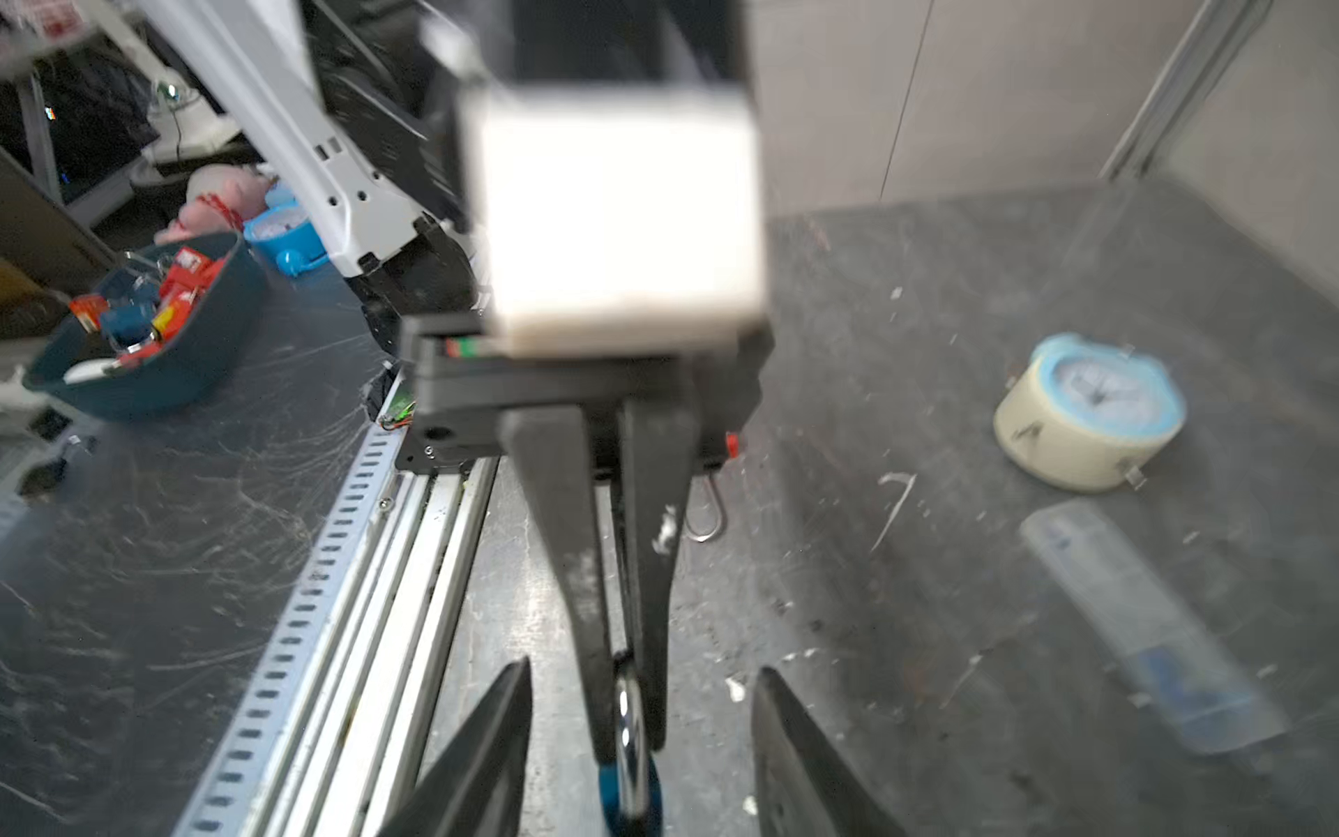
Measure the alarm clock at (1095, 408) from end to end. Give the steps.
True size ≈ 10.1 cm
Edges: (1049, 482), (1131, 351)
Apparent size = √((1131 - 1049)² + (482 - 351)²) = 155 px
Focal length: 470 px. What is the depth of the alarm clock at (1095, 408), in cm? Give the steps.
Depth = focal length · true size / apparent size = 470 · 10.1 / 155 = 30.6 cm
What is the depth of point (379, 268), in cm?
33.8
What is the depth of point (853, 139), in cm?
57.8
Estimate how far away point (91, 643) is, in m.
0.362
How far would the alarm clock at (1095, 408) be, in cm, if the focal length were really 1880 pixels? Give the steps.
Depth = focal length · true size / apparent size = 1880 · 10.1 / 155 = 122.5 cm
